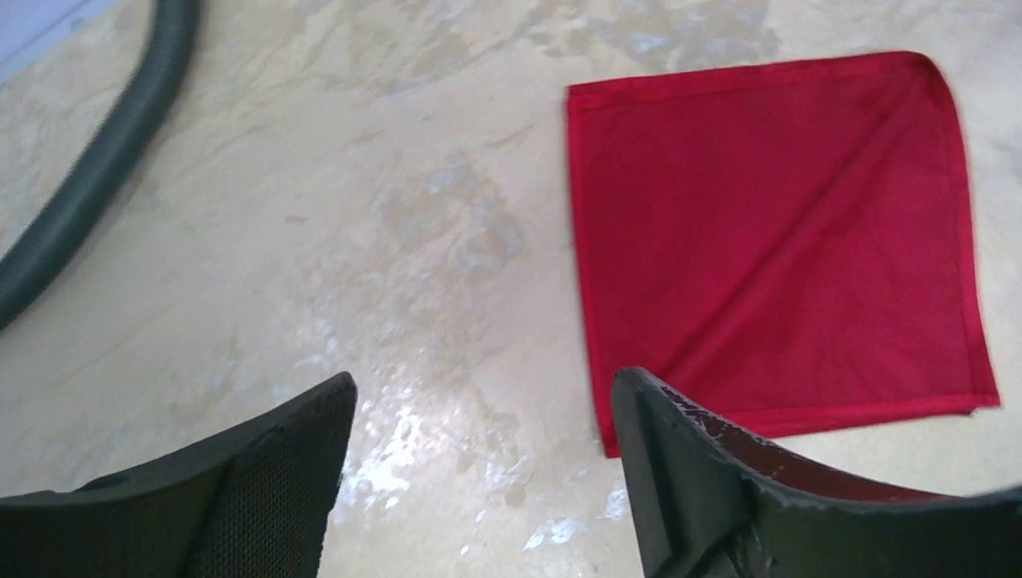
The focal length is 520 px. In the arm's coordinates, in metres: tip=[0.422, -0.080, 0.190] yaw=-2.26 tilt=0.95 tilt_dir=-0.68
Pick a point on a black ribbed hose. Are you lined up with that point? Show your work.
Black ribbed hose: at (51, 240)
Where the gripper would land if lowered straight down: (506, 366)
Offset right in the picture ≈ -0.263 m
Offset up in the picture ≈ 0.071 m
Picture right, in the arm's axes = (cos(yaw), sin(yaw)) = (cos(-2.26), sin(-2.26)) = (-0.636, -0.772)
Picture up, in the arm's axes = (-sin(yaw), cos(yaw)) = (0.772, -0.636)
Move = offset right · picture right + offset up · picture up = -0.263 · (-0.636, -0.772) + 0.071 · (0.772, -0.636) = (0.222, 0.158) m
Target = tip + move = (0.422, -0.080) + (0.222, 0.158) = (0.644, 0.078) m
Length of the move = √(0.222² + 0.158²) = 0.272 m
Lined up (within 0.02 m)? 0.272 ≥ 0.02, so no
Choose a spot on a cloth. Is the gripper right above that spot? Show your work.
Cloth: at (771, 181)
Where the gripper would land if lowered straight down: (506, 366)
Offset right in the picture ≈ 0.171 m
Offset up in the picture ≈ 0.120 m
Picture right, in the arm's axes = (cos(yaw), sin(yaw)) = (cos(-2.26), sin(-2.26)) = (-0.636, -0.772)
Picture up, in the arm's axes = (-sin(yaw), cos(yaw)) = (0.772, -0.636)
Move = offset right · picture right + offset up · picture up = 0.171 · (-0.636, -0.772) + 0.120 · (0.772, -0.636) = (-0.016, -0.208) m
Target = tip + move = (0.422, -0.080) + (-0.016, -0.208) = (0.406, -0.288) m
Length of the move = √((-0.016)² + (-0.208)²) = 0.209 m
Lined up (within 0.02 m)? 0.209 ≥ 0.02, so no
